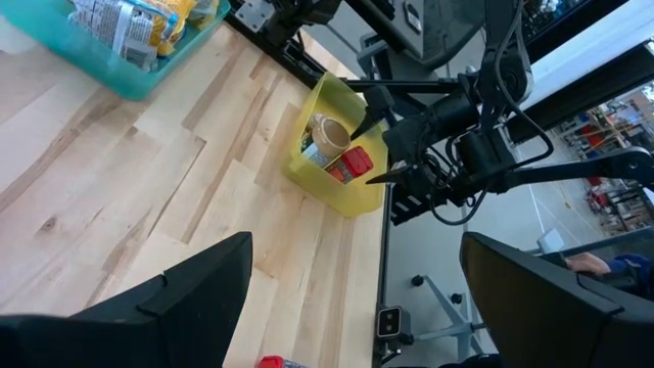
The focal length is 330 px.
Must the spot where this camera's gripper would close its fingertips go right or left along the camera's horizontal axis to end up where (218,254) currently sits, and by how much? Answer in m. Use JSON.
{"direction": "left", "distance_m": 0.039}

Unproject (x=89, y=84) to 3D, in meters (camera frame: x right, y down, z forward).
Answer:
(-0.301, -0.129, 0.410)

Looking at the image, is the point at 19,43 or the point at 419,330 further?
the point at 419,330

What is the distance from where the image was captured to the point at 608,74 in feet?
11.76

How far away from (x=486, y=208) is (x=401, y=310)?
3.08m

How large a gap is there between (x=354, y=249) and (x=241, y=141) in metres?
0.27

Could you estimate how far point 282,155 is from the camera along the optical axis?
1.880 feet

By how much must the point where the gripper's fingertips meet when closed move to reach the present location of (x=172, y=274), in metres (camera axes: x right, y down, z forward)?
(-0.045, 0.000, -0.036)

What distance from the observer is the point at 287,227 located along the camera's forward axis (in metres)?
0.51

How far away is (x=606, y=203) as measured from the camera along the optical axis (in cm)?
485.8

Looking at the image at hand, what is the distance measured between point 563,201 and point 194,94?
19.633ft

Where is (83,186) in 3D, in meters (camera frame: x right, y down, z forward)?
(-0.269, -0.001, 0.357)

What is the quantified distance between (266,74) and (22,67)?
1.186 feet

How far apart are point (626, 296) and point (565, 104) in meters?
4.75

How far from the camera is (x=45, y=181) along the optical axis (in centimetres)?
33.6

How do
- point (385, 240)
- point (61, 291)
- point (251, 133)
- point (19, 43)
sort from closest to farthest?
point (61, 291), point (19, 43), point (251, 133), point (385, 240)

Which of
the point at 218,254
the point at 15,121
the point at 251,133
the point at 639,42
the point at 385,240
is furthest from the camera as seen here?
the point at 639,42

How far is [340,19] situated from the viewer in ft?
8.53

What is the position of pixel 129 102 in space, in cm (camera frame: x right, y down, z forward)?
(-26.5, -11.2, 43.3)

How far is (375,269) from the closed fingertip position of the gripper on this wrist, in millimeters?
507

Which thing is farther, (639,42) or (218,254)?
(639,42)

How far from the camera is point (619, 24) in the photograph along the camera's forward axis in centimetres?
336.4

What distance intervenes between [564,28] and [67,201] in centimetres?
75.0

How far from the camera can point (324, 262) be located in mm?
528

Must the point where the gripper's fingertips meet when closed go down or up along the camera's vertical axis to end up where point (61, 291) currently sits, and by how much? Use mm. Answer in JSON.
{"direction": "down", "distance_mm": 79}

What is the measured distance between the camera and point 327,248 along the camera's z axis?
0.54 meters

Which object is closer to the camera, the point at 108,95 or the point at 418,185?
the point at 108,95
